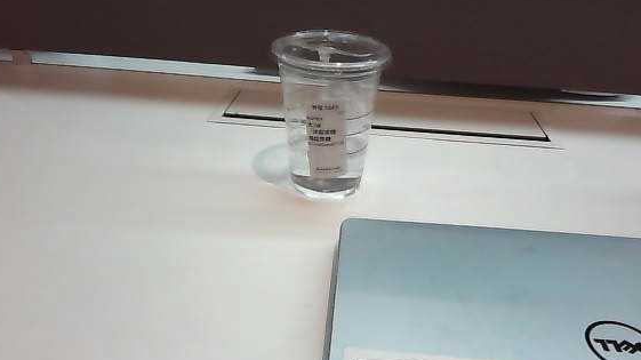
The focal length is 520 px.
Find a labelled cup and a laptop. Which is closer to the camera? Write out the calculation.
Labelled cup: at (329, 113), depth ≈ 40.5 cm
Laptop: at (514, 303), depth ≈ 31.7 cm
Compare the depths: 31.7 < 40.5
Closer: laptop
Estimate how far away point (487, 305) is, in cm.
31.4
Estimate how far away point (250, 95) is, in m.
0.664
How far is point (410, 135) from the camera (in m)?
0.585
